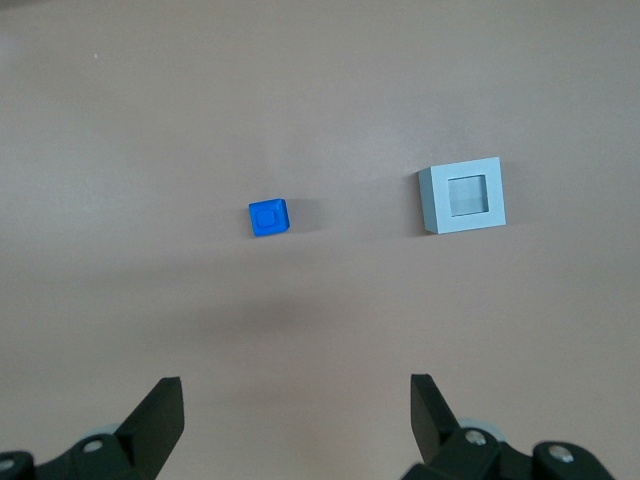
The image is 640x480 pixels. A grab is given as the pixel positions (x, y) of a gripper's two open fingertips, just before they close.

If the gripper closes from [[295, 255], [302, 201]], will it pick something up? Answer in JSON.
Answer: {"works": false, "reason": "slips"}

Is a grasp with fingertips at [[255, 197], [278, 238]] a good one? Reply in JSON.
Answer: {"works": true}

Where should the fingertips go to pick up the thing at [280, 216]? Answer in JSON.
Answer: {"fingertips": [[247, 220], [294, 214]]}

